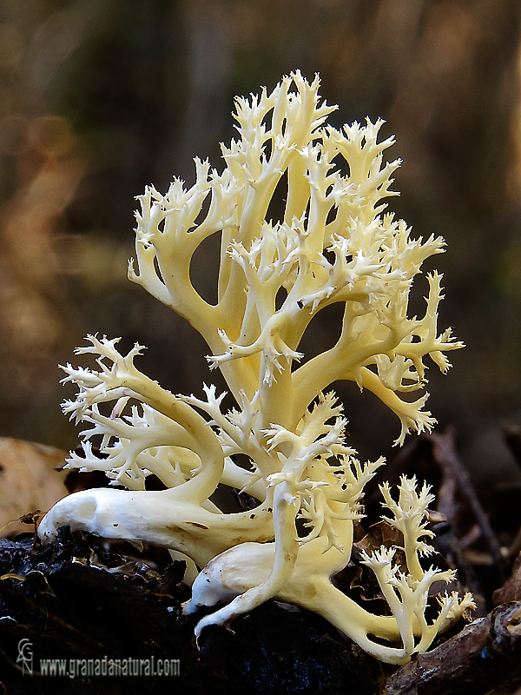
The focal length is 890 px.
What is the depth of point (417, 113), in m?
0.207
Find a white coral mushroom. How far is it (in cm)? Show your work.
Position in the image: (269, 376)
Endpoints: (252, 606), (295, 72)
Apparent size = √((295 - 252)² + (606 - 72)²) = 536 px
True size ≈ 5.8 cm
Distance from the camera = focal length · true size / apparent size = 890 · 5.8 / 536 = 9.6 cm
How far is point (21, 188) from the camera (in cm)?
20.1
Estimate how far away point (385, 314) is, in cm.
9.5
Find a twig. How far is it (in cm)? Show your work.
Position in the image: (466, 492)
Endpoints: (437, 433), (504, 579)
Apparent size = √((504 - 437)² + (579 - 433)²) = 161 px
True size ≈ 2.8 cm
Distance from the camera = focal length · true size / apparent size = 890 · 2.8 / 161 = 15.5 cm
